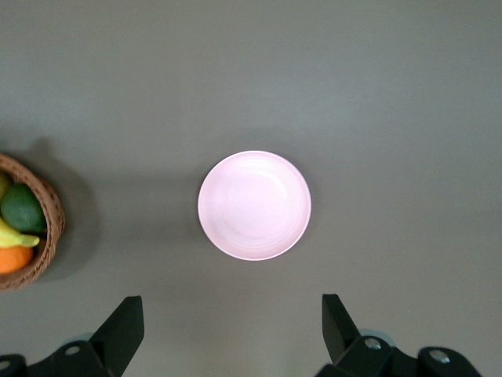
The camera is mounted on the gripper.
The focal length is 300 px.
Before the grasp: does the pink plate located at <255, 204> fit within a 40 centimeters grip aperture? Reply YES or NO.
YES
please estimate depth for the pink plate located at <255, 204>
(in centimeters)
54.9
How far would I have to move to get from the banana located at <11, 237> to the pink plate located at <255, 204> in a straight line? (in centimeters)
40.2
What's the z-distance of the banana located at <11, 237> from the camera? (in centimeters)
48.4
